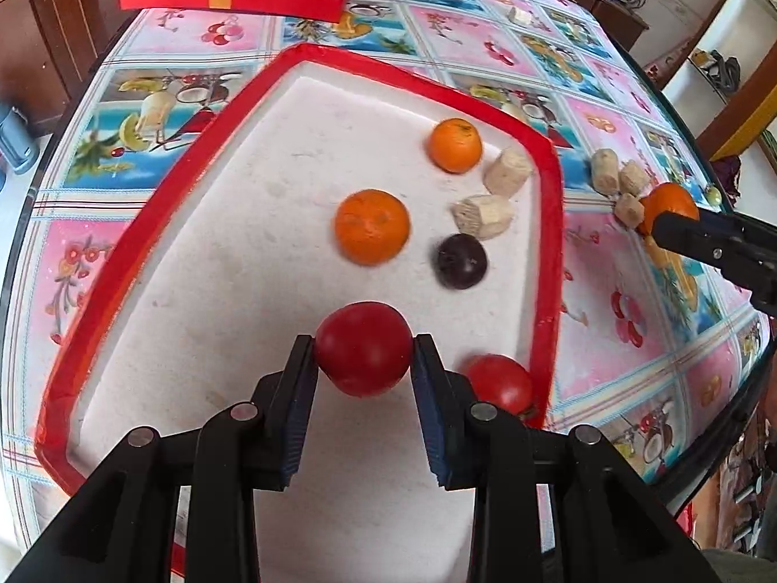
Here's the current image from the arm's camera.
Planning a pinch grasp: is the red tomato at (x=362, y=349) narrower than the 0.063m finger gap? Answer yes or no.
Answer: yes
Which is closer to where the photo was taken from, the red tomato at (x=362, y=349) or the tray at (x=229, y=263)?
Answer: the red tomato
